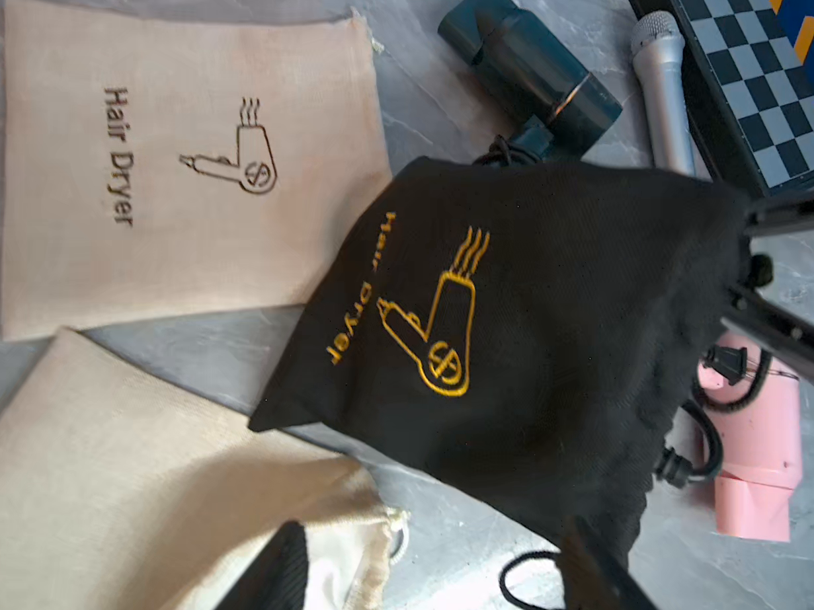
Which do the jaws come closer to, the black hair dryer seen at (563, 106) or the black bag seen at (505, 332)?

black bag

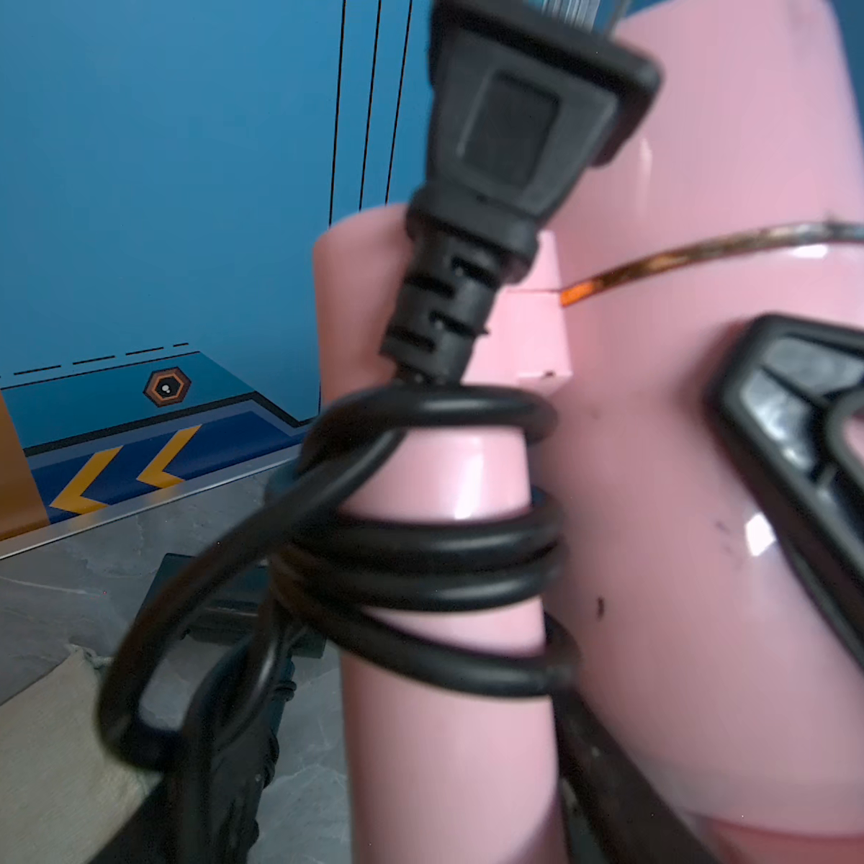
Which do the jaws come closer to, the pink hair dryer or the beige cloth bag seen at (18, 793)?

pink hair dryer

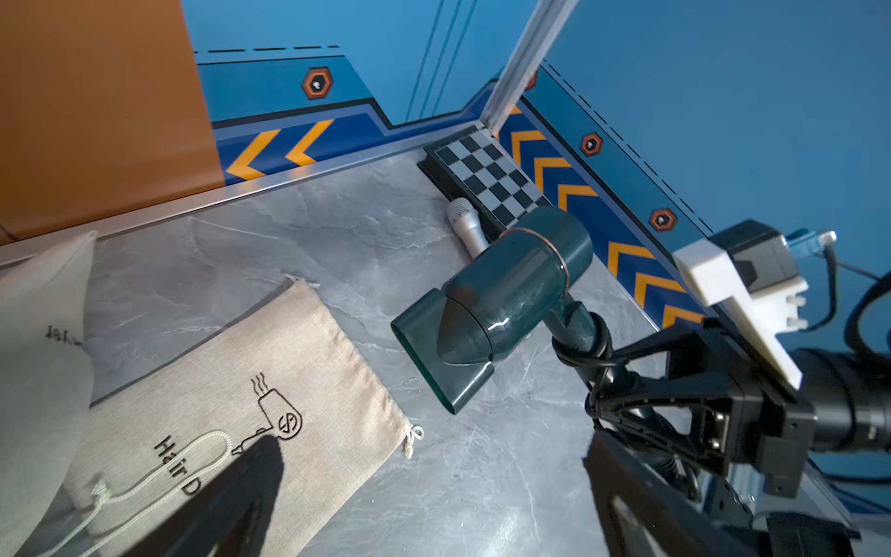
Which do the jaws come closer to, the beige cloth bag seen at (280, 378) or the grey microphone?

beige cloth bag

